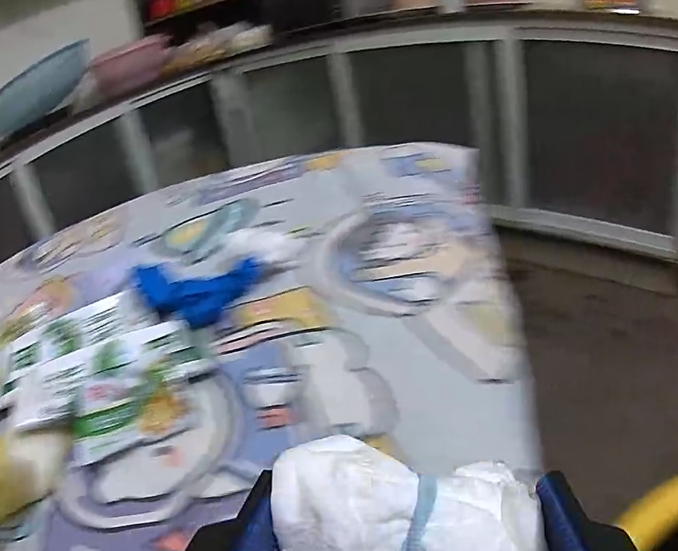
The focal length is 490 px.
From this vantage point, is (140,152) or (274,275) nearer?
(274,275)

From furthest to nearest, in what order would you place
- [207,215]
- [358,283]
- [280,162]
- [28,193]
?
[28,193]
[280,162]
[207,215]
[358,283]

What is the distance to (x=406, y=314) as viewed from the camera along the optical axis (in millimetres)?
358

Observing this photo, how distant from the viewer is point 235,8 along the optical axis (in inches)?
88.87

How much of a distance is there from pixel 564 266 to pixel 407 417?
1214 mm

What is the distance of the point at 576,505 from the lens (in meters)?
0.088

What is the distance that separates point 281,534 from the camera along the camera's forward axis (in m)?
0.097

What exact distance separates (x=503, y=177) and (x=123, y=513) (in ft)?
4.218

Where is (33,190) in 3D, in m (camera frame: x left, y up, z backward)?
(1.066, 0.333, -1.450)

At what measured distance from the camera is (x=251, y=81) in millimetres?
1805

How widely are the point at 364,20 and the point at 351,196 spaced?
130.9 centimetres

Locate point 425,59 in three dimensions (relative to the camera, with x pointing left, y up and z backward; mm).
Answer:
(-220, 618, -1281)

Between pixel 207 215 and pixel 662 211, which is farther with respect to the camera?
pixel 662 211

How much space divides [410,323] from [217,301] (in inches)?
6.31

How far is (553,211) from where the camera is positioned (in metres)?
1.274

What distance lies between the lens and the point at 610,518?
649 mm

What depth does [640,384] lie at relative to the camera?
2.912 ft

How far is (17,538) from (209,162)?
6.337ft

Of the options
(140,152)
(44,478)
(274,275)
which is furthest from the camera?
(140,152)

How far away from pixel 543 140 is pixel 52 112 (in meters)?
1.737

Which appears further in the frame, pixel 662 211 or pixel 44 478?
pixel 662 211

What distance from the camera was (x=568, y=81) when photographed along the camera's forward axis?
1.056 metres

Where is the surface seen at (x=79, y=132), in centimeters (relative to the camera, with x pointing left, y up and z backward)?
(93.8, 54.0, -153.7)
